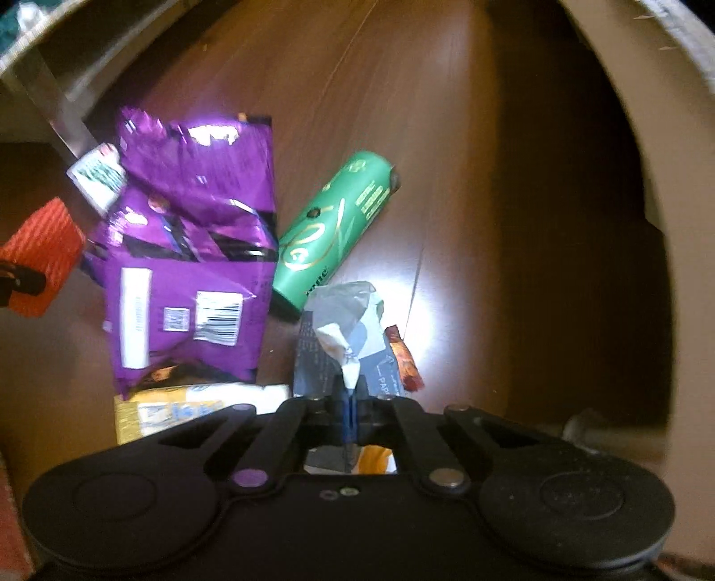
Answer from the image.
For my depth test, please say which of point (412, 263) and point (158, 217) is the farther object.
point (412, 263)
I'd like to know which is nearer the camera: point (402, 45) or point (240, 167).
point (240, 167)
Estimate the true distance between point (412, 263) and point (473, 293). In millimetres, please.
63
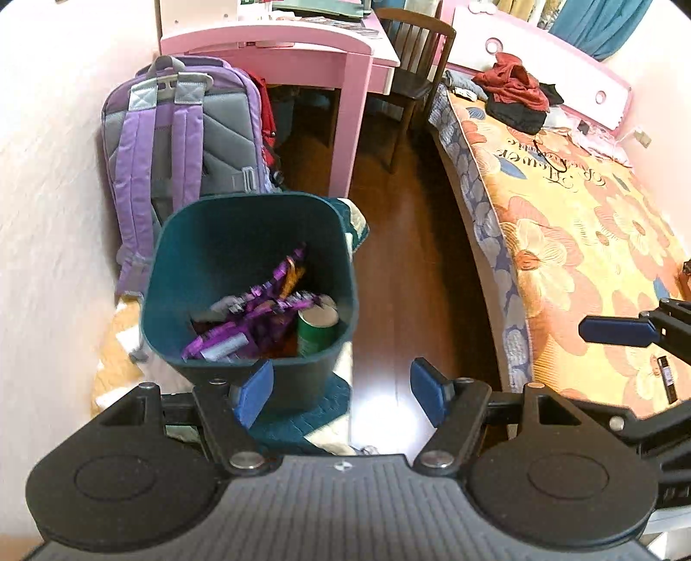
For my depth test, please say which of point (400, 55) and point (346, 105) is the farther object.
point (400, 55)
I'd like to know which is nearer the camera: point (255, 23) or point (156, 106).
point (156, 106)
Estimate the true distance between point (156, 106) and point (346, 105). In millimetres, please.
434
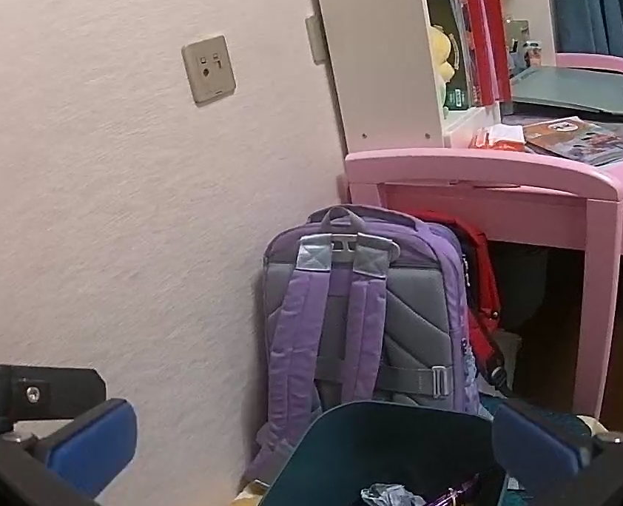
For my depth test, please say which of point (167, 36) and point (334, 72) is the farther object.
point (334, 72)
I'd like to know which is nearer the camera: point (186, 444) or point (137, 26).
point (137, 26)
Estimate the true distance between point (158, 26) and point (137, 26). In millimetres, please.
35
